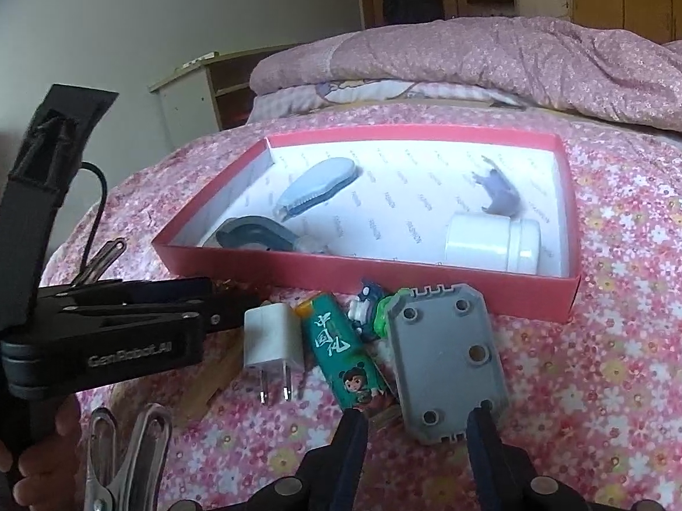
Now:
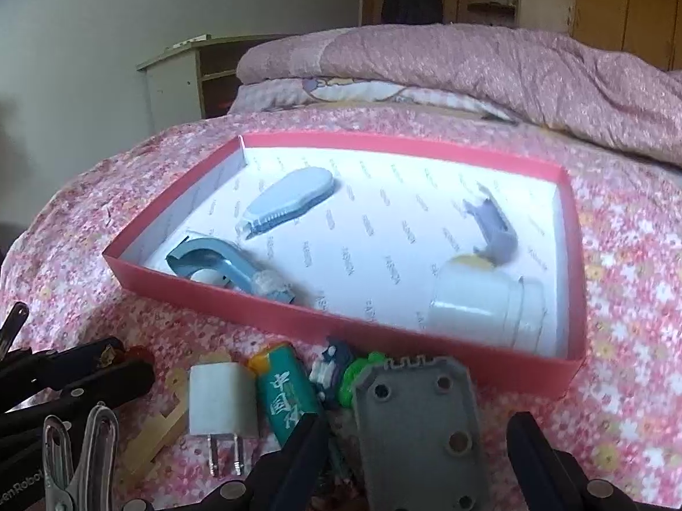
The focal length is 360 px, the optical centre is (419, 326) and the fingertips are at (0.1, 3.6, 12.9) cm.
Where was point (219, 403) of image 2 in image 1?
[270, 335]
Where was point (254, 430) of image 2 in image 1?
[300, 360]
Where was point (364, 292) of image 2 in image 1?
[391, 251]
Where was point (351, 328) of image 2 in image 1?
[381, 267]
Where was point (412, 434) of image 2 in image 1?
[437, 348]
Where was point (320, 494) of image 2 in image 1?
[358, 405]
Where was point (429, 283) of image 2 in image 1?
[445, 236]
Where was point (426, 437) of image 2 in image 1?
[449, 350]
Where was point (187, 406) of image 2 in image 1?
[241, 345]
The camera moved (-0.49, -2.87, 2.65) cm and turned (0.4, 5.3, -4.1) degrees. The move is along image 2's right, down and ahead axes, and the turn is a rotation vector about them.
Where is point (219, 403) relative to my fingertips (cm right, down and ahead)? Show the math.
In image 1: (270, 335)
Lens distortion: too large to triangulate
Depth: about 11.9 cm
Right of the camera: about -7.6 cm
Down from the camera: about 2.9 cm
From the fingertips = (right, down, depth) - fingertips = (-7.6, 2.9, 11.9) - (0.1, 3.6, 12.9) = (-7.7, -0.7, -1.0) cm
Between the fingers? no
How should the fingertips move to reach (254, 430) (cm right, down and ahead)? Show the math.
In image 1: (300, 360)
Lens distortion: too large to triangulate
Depth: about 13.0 cm
Right of the camera: about -6.6 cm
Down from the camera: about 4.2 cm
From the fingertips = (right, down, depth) - fingertips = (-6.6, 4.2, 13.0) - (0.1, 3.6, 12.9) = (-6.7, 0.6, 0.1) cm
Between the fingers? no
